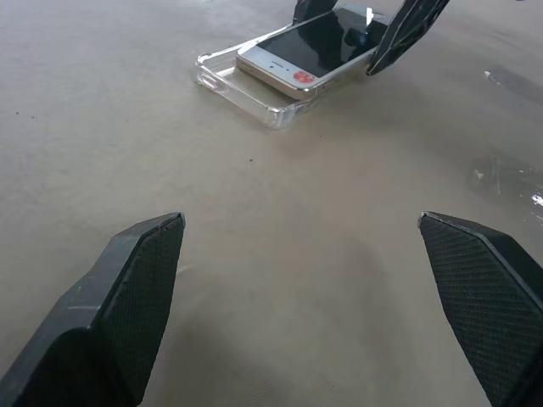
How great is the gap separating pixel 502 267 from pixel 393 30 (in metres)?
0.164

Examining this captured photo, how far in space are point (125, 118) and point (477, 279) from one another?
144 mm

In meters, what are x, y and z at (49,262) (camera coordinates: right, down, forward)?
(-0.067, 0.017, 0.100)

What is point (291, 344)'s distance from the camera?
101 millimetres

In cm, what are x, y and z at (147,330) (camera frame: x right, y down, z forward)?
(-2.6, 2.7, 7.1)

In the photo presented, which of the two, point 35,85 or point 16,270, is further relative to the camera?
point 35,85

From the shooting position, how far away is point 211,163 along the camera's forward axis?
0.141m

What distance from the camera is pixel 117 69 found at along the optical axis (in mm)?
169

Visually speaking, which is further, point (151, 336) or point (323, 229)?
point (323, 229)

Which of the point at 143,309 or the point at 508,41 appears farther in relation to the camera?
the point at 508,41

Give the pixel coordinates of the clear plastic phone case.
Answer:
[229, 81]

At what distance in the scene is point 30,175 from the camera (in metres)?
0.119

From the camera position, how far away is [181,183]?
13.0cm

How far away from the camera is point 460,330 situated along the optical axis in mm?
79

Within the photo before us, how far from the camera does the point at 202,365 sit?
0.090m

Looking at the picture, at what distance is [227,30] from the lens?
222mm

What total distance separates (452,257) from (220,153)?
0.326ft

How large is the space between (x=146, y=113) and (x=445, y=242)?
5.23 inches
